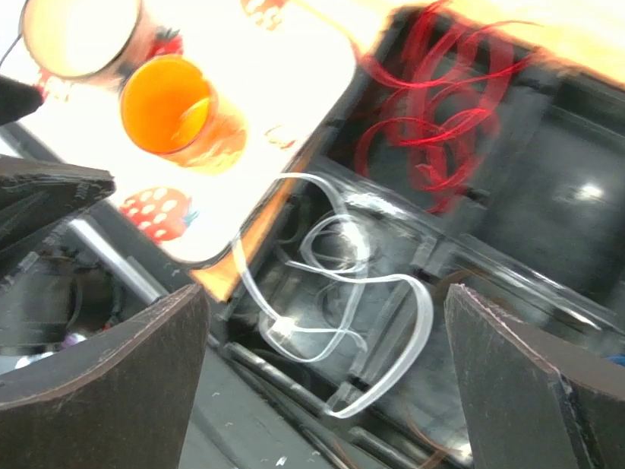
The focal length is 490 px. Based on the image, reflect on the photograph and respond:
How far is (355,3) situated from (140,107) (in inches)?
8.89

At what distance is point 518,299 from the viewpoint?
1.093 feet

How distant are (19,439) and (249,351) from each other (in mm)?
378

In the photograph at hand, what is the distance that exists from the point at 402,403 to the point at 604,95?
28.9 cm

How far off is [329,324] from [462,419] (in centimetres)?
13.4

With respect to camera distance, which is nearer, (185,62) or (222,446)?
(185,62)

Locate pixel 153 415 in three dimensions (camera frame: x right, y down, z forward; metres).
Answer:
(-0.035, 0.039, 0.107)

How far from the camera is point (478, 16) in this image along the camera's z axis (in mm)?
442

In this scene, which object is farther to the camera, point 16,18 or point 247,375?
point 16,18

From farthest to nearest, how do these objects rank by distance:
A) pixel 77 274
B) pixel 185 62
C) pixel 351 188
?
pixel 77 274, pixel 185 62, pixel 351 188

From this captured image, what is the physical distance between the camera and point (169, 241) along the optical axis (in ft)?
1.57

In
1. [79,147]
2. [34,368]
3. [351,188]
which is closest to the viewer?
[34,368]

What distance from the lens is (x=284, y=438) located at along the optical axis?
0.43m

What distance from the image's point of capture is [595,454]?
0.06 meters

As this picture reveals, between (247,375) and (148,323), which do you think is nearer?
(148,323)

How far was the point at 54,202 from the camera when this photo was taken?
0.21m

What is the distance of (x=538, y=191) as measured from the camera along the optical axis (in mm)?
402

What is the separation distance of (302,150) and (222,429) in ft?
0.87

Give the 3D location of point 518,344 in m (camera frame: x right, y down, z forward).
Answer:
(0.040, 0.021, 0.094)

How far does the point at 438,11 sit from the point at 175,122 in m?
0.26

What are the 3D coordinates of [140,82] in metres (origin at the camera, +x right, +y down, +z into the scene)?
(-0.146, -0.130, 0.424)

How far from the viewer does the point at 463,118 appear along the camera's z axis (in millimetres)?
419

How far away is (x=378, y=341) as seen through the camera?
349 millimetres
